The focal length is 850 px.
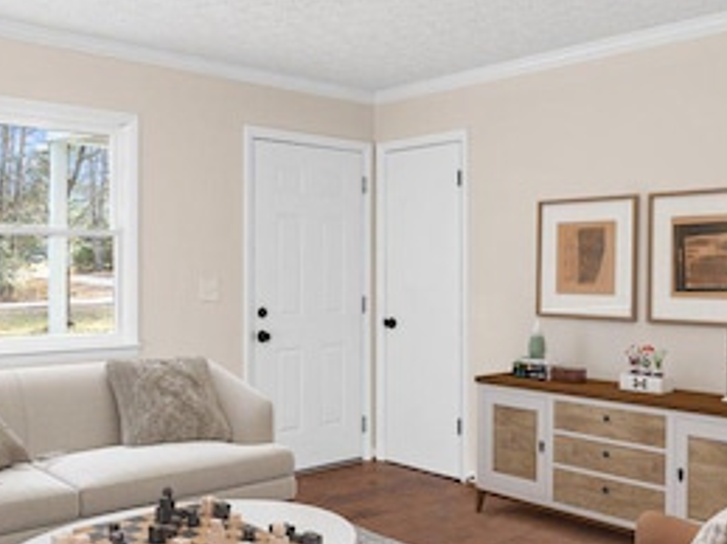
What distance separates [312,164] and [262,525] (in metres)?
2.93

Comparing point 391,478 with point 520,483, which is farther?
point 391,478

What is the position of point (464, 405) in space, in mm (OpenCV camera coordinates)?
(594, 813, 5273)

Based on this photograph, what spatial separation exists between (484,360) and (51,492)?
8.97 feet

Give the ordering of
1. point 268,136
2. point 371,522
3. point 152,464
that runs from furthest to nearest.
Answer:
point 268,136 > point 371,522 > point 152,464

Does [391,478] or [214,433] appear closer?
[214,433]

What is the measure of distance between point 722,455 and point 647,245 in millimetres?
1147

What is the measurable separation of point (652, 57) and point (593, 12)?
1.69 feet

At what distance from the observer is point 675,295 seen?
434 cm

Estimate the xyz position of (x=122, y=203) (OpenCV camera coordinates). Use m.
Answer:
(-1.32, -0.37, 4.54)

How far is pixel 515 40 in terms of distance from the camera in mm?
4556

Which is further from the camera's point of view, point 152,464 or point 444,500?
point 444,500

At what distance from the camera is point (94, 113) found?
437cm

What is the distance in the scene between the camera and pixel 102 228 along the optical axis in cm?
449

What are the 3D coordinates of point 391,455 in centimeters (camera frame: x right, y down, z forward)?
(17, 121, 564)

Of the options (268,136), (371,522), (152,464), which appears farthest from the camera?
(268,136)

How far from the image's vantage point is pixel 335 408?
553 cm

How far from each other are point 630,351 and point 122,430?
252 cm

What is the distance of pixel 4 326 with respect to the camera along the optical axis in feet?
13.5

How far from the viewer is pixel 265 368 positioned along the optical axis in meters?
5.14

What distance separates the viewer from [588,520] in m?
4.37

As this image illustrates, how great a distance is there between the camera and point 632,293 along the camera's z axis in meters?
4.49

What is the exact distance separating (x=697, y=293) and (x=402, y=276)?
1883 millimetres
